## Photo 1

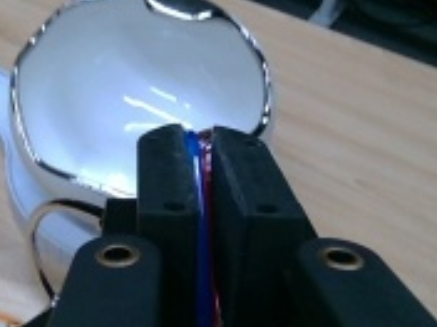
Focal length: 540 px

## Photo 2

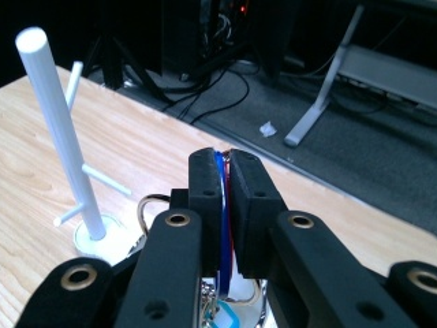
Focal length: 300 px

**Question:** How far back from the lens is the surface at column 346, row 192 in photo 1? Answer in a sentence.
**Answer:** Its depth is about 14.4 inches.

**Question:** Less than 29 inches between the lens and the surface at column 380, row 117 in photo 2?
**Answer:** No.

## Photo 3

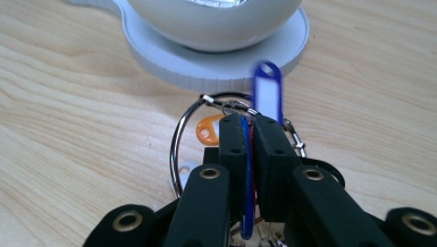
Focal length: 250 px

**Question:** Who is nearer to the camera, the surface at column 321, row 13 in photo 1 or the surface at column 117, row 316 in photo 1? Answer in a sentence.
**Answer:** It looks like the surface at column 117, row 316 in photo 1 is nearer.

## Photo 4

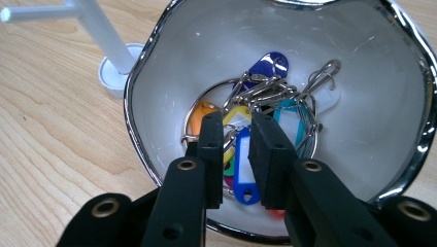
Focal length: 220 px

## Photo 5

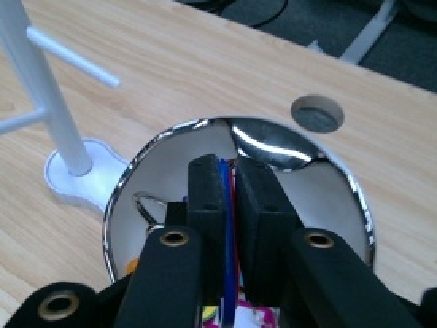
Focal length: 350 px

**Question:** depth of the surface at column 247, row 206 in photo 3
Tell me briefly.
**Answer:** About 3.2 inches from the camera.

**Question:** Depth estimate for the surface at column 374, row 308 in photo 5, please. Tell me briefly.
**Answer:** Approximately 2.1 inches.

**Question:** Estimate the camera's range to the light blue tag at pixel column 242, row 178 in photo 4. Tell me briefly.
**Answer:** Roughly 4.2 inches from the viewpoint.

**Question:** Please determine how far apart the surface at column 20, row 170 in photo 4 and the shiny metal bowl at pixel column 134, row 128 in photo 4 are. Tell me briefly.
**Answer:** Just about 6.9 inches.

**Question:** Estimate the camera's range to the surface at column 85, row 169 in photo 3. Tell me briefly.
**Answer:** Estimated at 6.1 inches.

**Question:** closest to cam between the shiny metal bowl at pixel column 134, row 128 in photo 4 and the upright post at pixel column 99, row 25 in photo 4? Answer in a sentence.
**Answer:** Pretty sure it's the shiny metal bowl.

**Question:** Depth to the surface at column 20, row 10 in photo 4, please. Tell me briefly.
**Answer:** Roughly 4.7 inches from the viewpoint.

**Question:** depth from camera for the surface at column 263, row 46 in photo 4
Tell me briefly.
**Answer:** Estimated at 6.1 inches.

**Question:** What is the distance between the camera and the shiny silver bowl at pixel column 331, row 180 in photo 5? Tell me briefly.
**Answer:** Approximately 6.5 inches.

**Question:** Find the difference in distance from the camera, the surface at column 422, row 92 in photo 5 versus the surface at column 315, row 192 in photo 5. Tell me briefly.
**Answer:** Roughly 7.2 inches.

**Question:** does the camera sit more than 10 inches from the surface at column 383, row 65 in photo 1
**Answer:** Yes.

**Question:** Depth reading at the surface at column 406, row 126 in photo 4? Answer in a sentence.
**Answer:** The surface at column 406, row 126 in photo 4 sits about 3.5 inches away.

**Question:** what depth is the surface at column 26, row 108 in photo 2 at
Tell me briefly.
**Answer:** 21.0 inches or so.

